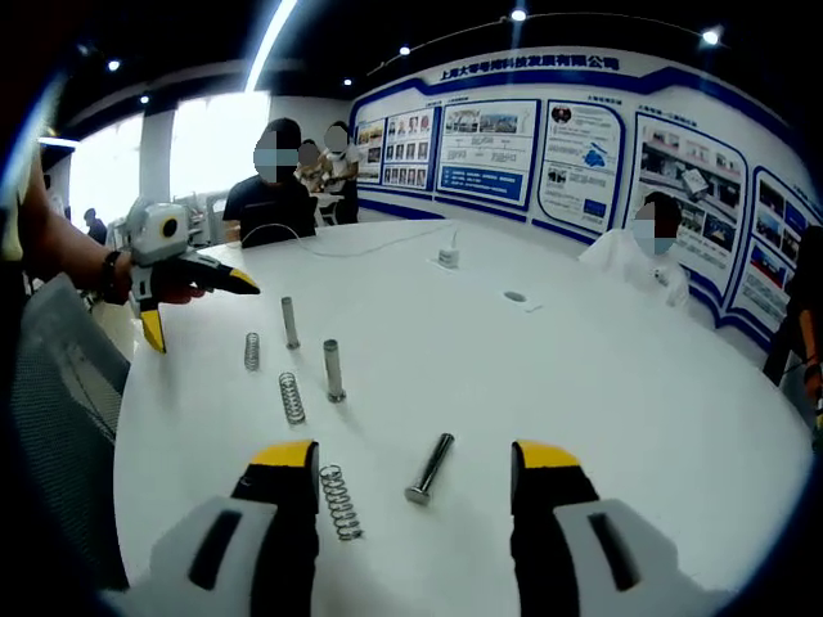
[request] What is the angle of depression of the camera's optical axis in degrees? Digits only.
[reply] 27
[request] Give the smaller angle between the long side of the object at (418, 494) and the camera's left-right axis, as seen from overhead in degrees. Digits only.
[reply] 61
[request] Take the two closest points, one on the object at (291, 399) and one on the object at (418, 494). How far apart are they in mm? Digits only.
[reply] 101
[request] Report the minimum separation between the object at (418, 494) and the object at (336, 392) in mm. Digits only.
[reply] 88
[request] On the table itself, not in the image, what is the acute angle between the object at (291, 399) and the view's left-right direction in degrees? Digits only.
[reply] 60
